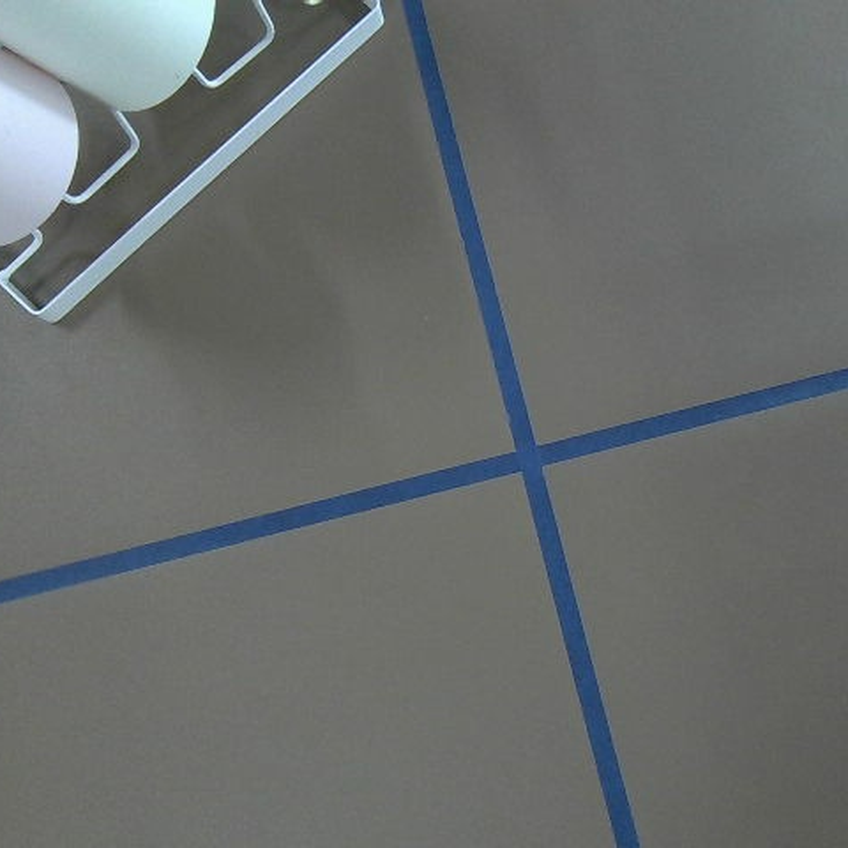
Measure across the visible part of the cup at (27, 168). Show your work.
True size ≈ 6.1 cm
Opposite edges: (27, 64), (27, 234)
Apparent size = 234 - 64 = 170 px
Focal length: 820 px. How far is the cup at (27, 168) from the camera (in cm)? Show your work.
Distance from the camera = focal length * true size / apparent size = 820 * 6.1 / 170 = 29.4 cm
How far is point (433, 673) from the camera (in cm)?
37.5
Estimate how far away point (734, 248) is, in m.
0.409
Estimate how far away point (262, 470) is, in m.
0.386
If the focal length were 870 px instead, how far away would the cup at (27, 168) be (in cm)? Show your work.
Distance from the camera = focal length * true size / apparent size = 870 * 6.1 / 170 = 31.2 cm
